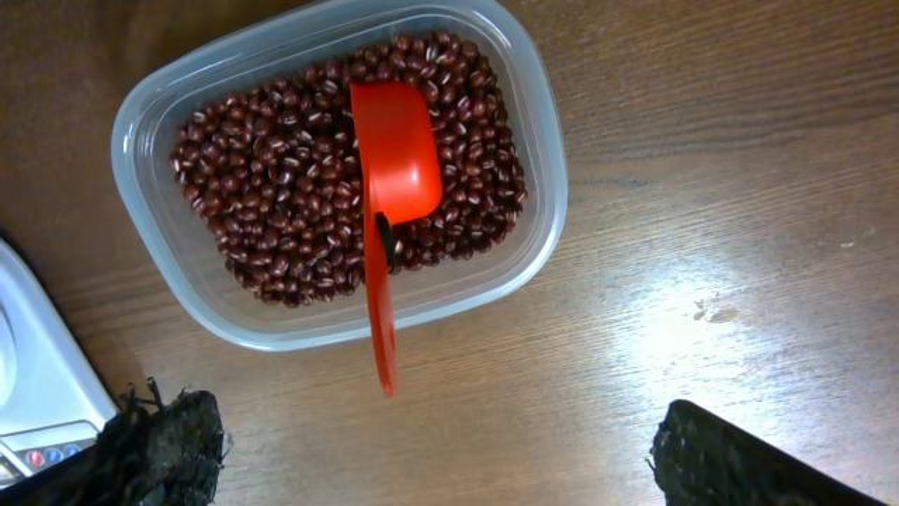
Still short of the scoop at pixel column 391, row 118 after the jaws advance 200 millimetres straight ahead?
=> No
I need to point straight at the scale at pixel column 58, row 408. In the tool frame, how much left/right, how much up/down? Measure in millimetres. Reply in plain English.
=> In the gripper's own frame, pointing the fingers straight at the scale at pixel column 58, row 408 calls for a shift of 235 millimetres left and 128 millimetres down.
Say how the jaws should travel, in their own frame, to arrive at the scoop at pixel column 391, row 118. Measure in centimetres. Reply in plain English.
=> Using the gripper's own axes, the move from the fingertips to the scoop at pixel column 391, row 118 is 2.1 centimetres left, 4.6 centimetres up and 10.1 centimetres forward.
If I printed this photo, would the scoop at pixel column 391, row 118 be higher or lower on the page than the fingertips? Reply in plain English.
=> The scoop at pixel column 391, row 118 is higher in the photo.
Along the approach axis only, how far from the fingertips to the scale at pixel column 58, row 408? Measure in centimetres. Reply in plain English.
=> To be level with the scale at pixel column 58, row 408, the gripper must still advance 13.6 centimetres.
